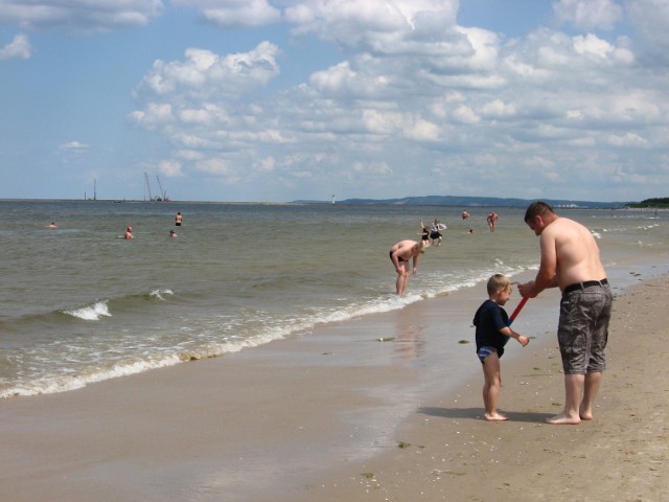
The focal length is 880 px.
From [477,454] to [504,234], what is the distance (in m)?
48.0

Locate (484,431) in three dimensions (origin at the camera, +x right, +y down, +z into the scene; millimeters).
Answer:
(1134, 1364, 6621)

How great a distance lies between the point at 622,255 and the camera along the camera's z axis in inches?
1201

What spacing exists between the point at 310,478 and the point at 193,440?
1.32 meters

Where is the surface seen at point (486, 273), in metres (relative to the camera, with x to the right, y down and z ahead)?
(4.09, 0.60, 23.53)

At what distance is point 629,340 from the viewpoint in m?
10.5

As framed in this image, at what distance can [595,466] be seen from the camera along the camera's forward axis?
18.3 ft

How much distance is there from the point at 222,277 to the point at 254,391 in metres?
14.0

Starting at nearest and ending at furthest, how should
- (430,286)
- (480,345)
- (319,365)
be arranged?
(480,345) → (319,365) → (430,286)

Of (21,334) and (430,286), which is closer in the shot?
(21,334)

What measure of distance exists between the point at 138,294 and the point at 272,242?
80.8 feet

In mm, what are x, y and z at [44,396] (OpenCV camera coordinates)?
(-2759, 1387, 8328)

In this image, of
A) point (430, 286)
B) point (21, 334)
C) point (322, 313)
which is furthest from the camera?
point (430, 286)

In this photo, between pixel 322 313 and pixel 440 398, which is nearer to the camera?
pixel 440 398

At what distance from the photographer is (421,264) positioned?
2641 centimetres

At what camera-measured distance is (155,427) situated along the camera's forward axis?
7027 mm

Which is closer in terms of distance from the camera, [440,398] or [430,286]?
[440,398]

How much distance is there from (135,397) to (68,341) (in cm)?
400

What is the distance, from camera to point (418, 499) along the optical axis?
5141 mm

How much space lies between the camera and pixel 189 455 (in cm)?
616

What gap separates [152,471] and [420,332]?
7098 millimetres

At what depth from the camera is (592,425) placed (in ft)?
21.7

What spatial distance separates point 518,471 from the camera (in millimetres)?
5574
